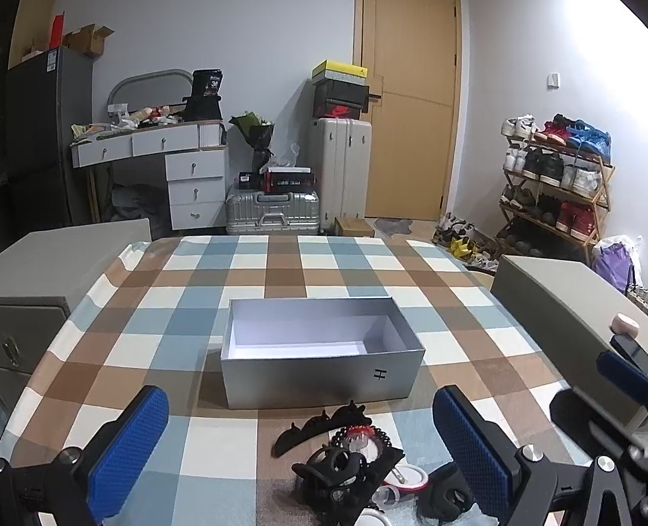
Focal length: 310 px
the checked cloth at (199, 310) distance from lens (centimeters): 40
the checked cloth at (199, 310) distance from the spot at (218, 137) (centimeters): 151
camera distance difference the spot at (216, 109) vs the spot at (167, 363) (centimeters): 126
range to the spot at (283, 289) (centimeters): 47
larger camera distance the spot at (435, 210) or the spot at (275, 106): spot at (435, 210)
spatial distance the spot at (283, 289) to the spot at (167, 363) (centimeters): 22
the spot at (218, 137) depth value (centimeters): 161
